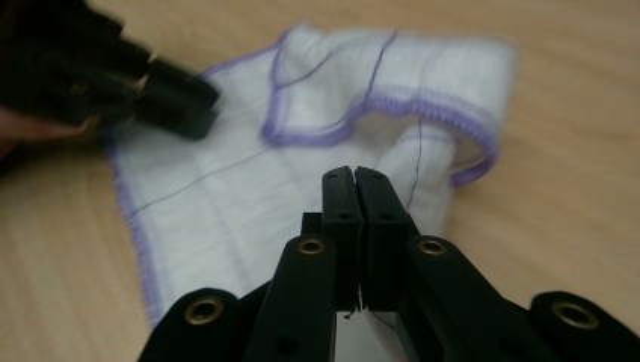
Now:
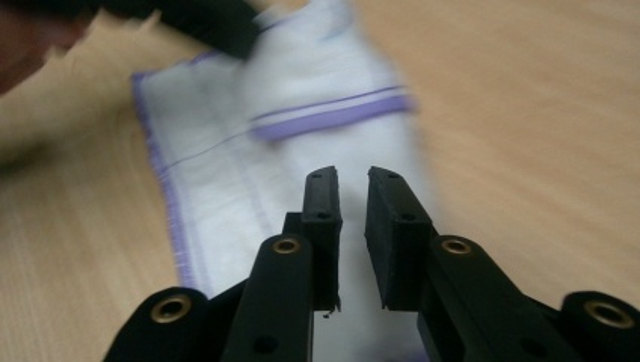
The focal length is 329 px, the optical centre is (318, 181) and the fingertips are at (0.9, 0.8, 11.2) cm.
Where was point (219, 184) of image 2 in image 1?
[194, 228]
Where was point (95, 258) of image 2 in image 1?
[44, 316]
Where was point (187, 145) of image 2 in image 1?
[158, 186]
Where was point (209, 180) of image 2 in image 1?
[183, 223]
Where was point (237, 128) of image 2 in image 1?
[210, 166]
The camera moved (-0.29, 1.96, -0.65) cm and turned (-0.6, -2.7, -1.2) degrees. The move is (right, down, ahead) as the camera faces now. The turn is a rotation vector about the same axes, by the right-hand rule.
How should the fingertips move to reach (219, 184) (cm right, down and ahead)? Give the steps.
Same point in image 1: (194, 228)
Lens distortion: small
With the camera's turn undone = (194, 228) rotated by (0.6, 2.7, 1.2) degrees = (211, 221)
Parallax in y = 221 - 184 = 37 px
Pixels from centre = 221 - 181 = 40 px
Depth = (focal length * move down - pixels from centre * move ahead) / parallax = (329 * 1.96 - 40 * (-0.65)) / 37 = (644.84 - (-26)) / 37 = 670.84 / 37 = 18.1 cm
Right of the camera = (x - centre x) * depth / focal length = (219 - 318) * 18.1 / 329 = -5.4 cm
Down from the camera = (y - centre y) * depth / focal length = (184 - 181) * 18.1 / 329 = 0.2 cm
From the fingertips = (right, down, depth) - fingertips = (-5.4, 0.2, 18.1) - (0.9, 0.8, 11.2) = (-6.3, -0.6, 6.9) cm
Between the fingers? no
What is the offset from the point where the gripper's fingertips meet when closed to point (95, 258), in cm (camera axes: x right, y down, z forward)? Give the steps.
Same point in image 1: (44, 316)
Lens distortion: small
With the camera's turn undone = (44, 316) rotated by (0.6, 2.7, 1.2) degrees = (68, 302)
Parallax in y = 302 - 258 = 44 px
Pixels from centre = 302 - 181 = 121 px
Depth = (focal length * move down - pixels from centre * move ahead) / parallax = (329 * 1.96 - 121 * (-0.65)) / 44 = (644.84 - (-78.65)) / 44 = 723.49 / 44 = 16.4 cm
Right of the camera = (x - centre x) * depth / focal length = (95 - 318) * 16.4 / 329 = -11.1 cm
Down from the camera = (y - centre y) * depth / focal length = (258 - 181) * 16.4 / 329 = 3.8 cm
From the fingertips = (right, down, depth) - fingertips = (-11.1, 3.8, 16.4) - (0.9, 0.8, 11.2) = (-12.0, 3.0, 5.2) cm
Between the fingers? no
